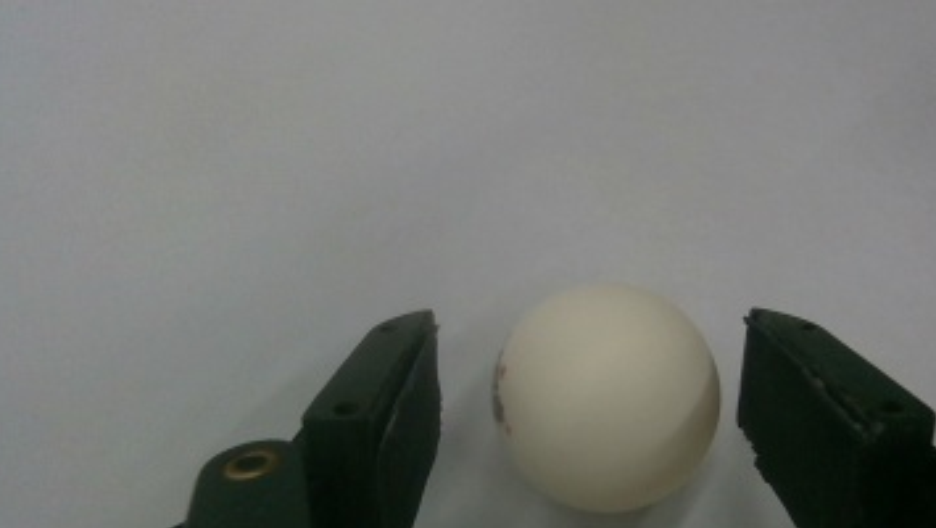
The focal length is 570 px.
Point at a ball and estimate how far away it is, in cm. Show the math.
Position in the image: (605, 394)
Edge pixels: (606, 286), (606, 513)
Apparent span = 513 - 286 = 227 px
Physical span ≈ 3.8 cm
Depth = focal length * physical span / apparent span = 570 * 3.8 / 227 = 9.5 cm
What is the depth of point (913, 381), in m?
0.134
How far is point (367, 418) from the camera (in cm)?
6.5
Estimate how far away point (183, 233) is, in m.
0.140
